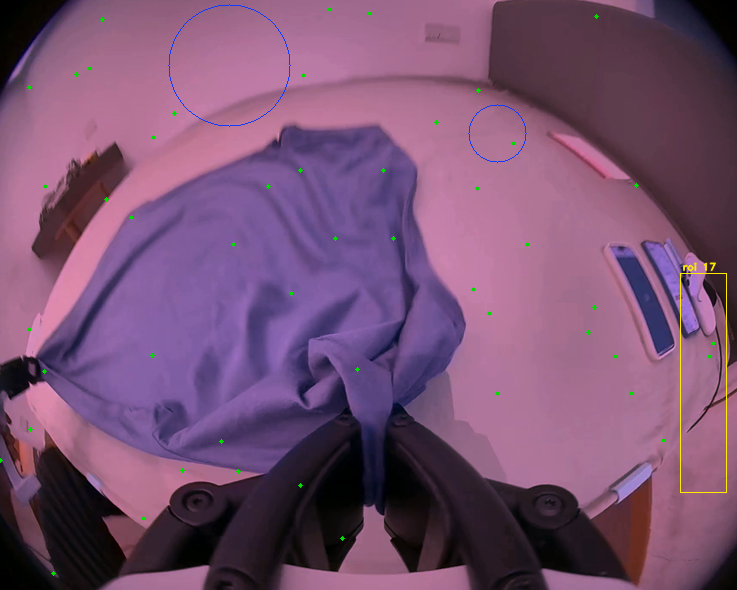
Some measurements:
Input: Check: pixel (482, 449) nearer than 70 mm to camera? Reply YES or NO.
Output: NO.
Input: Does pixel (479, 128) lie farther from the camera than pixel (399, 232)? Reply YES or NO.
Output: YES.
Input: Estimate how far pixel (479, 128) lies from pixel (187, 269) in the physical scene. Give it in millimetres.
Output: Roughly 584 mm.
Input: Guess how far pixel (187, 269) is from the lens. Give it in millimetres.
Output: Depth: 253 mm.
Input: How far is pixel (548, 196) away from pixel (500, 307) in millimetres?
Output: 226 mm
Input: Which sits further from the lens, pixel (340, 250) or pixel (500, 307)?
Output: That would be pixel (340, 250).
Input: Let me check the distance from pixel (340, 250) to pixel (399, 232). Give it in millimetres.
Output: I get 63 mm.
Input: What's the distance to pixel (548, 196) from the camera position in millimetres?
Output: About 271 mm.
